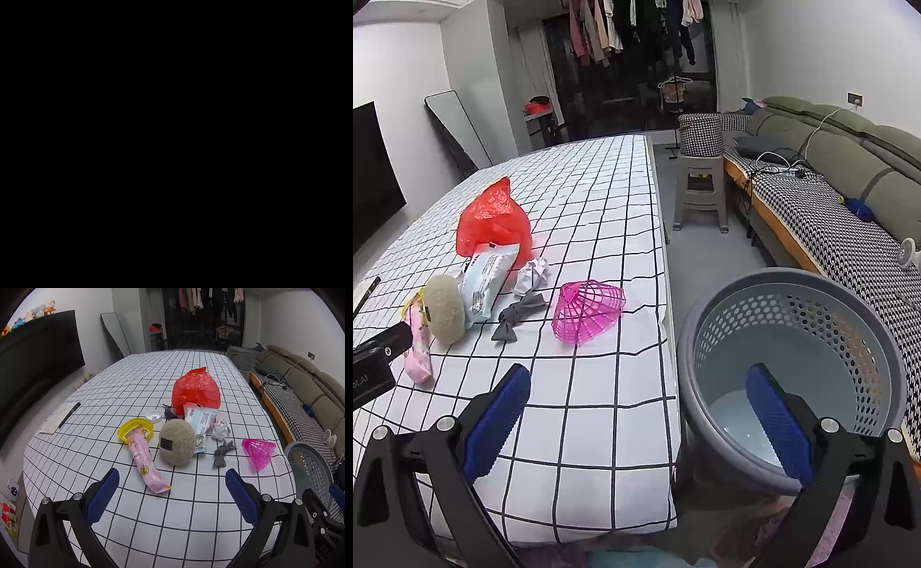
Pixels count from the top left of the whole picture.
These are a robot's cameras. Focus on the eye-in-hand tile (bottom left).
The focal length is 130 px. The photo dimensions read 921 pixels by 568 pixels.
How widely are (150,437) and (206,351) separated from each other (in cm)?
380.3

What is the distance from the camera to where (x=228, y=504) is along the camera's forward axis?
17.0cm

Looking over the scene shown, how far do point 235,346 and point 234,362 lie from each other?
7.873 feet

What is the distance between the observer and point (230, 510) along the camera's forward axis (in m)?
0.163

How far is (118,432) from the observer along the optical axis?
0.271 m

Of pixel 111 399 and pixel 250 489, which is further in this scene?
pixel 111 399

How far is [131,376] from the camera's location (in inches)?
22.17

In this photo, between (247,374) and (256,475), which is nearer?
(256,475)

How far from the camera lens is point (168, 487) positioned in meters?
0.187

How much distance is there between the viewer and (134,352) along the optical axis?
2.047 m

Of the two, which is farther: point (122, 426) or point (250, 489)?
point (122, 426)

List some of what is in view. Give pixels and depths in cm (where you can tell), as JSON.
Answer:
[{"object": "red plastic bag", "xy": [196, 389], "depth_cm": 24.7}, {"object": "yellow lid", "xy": [123, 432]}, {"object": "grey bow", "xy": [222, 453], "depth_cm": 22.6}, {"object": "crumpled paper ball", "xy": [221, 428], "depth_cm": 25.6}, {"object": "pink mesh basket", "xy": [259, 451]}, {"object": "pale blue wrapper", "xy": [200, 426], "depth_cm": 24.3}]

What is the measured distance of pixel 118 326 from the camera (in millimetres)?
1630

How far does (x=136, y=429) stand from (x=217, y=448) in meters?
0.154

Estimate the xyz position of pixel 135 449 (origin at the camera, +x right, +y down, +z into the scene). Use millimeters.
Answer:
(-63, 29, 216)

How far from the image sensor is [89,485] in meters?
0.200

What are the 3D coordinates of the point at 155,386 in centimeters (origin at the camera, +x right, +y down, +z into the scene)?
(-6.2, -17.0, 46.3)

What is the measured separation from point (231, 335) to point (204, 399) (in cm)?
380.9
